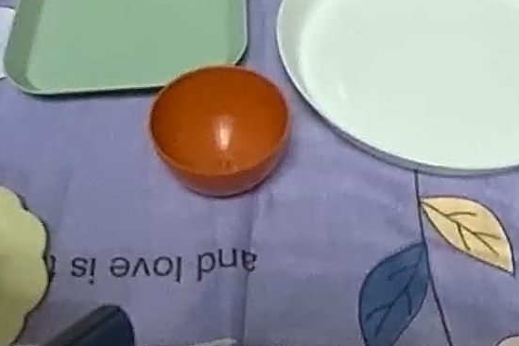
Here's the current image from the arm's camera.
Pushing the green square plate at (131, 9) rightward: does that bring it nearer the image centre? Return JSON.
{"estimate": "yes"}

If each had a box made to fit it snugly and you swapped their boxes, which would rattle around loosely, the orange bowl at (219, 130) or the white round plate at (443, 50)? Return JSON.
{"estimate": "the orange bowl"}

Placing ten identical items end to end, which would make the shorter row: ten of the white round plate at (443, 50) or the orange bowl at (219, 130)? Return JSON.
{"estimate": "the orange bowl"}

